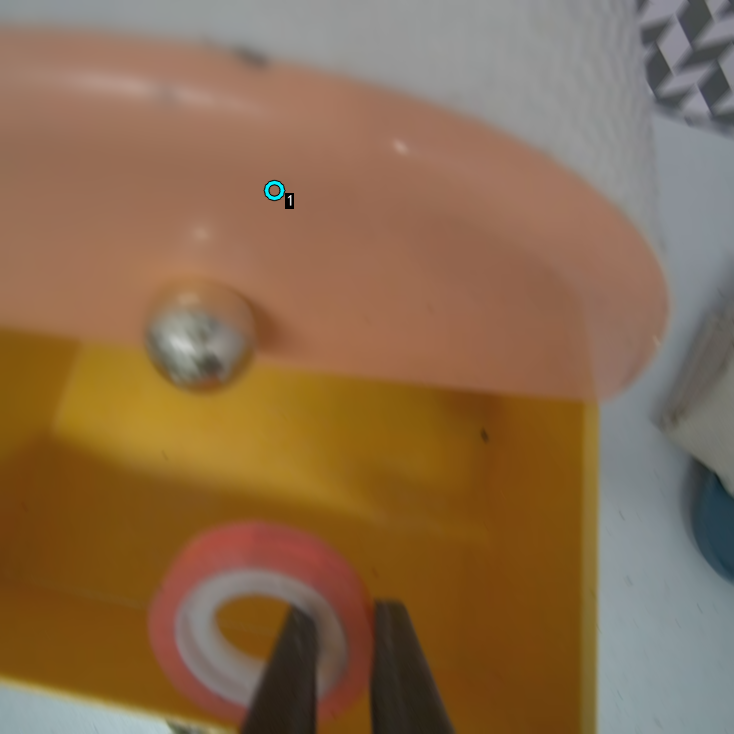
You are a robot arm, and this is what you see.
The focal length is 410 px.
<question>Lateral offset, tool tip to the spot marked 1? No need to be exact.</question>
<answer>left: 1 centimetre</answer>
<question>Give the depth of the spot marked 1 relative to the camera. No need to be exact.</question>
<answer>about 5 centimetres</answer>
